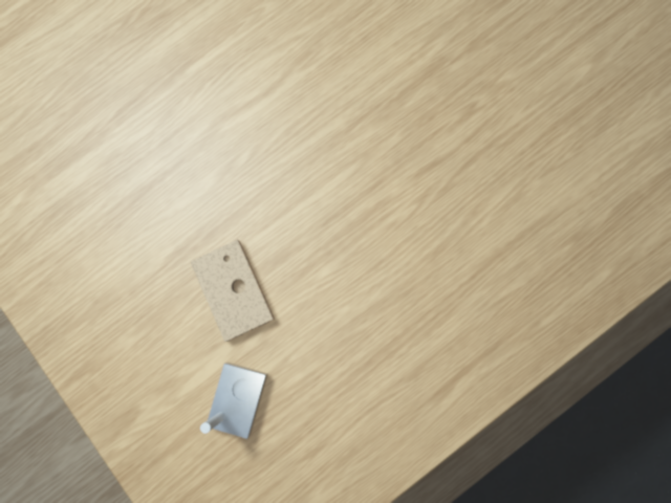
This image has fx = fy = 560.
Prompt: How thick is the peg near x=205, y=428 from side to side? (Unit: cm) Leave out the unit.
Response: 1.0

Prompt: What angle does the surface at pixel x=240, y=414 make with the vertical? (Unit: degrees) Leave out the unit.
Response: 90

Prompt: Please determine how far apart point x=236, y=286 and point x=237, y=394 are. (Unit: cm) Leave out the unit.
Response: 12.1

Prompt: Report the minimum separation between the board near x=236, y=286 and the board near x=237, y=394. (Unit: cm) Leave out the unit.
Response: 2.3

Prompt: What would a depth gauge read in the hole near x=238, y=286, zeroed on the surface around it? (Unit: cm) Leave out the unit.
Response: 1.3

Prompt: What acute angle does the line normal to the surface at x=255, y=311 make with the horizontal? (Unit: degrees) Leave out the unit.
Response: 90

